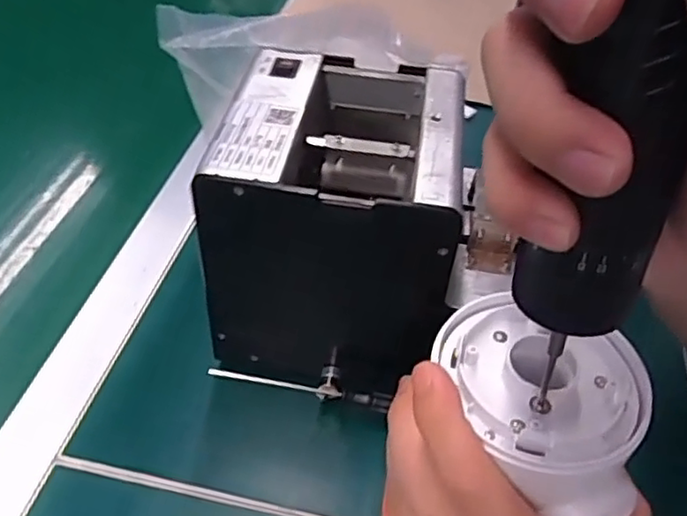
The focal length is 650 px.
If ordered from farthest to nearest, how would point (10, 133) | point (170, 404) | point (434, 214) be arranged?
1. point (10, 133)
2. point (170, 404)
3. point (434, 214)

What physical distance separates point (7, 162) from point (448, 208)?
0.940 metres

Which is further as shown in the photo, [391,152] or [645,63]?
[391,152]

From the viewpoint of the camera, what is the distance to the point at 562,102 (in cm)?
14.1

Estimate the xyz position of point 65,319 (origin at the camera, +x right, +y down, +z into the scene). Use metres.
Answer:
(-0.524, 0.116, 1.227)

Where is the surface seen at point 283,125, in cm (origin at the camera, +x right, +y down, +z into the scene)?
(-3.0, -6.6, 32.2)

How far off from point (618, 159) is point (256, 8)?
94.6cm

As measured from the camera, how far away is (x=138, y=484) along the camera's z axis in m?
0.345

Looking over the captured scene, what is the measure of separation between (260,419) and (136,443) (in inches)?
2.74

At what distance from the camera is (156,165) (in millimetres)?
1229

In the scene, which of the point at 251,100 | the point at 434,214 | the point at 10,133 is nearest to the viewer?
the point at 434,214

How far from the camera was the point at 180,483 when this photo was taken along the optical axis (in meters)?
0.346

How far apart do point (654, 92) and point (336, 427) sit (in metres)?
0.269

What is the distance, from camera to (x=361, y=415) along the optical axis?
14.67 inches

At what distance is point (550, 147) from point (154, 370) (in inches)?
12.09

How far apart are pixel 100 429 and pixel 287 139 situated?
7.69 inches

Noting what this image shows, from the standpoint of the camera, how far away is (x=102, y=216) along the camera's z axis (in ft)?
4.009

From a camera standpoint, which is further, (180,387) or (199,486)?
(180,387)

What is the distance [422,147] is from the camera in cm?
31.9

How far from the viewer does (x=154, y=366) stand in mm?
391

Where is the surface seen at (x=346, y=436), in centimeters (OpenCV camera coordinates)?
(0.2, 10.1, 36.7)

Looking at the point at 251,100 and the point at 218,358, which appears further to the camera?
the point at 218,358

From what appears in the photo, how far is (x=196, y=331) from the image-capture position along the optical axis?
1.314 ft
